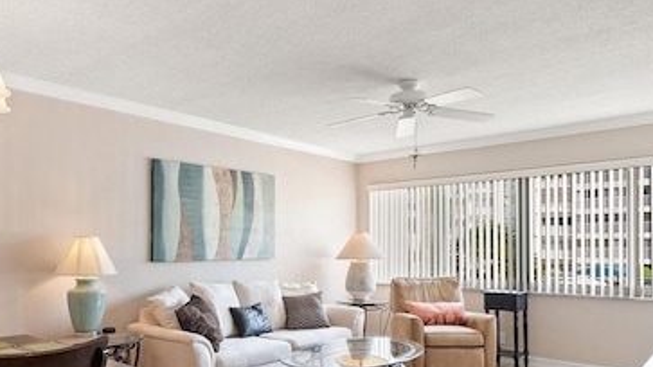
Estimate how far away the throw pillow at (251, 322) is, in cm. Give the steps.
Edges: (234, 326), (268, 316)
True size ≈ 31.0 cm
Size in pixels = sqrt((268 - 234)^2 + (326 - 316)^2) = 35 px
Focal length ≈ 530 px
Distance from the camera = focal length * true size / size in pixels = 530 * 31.0 / 35 = 469.4 cm
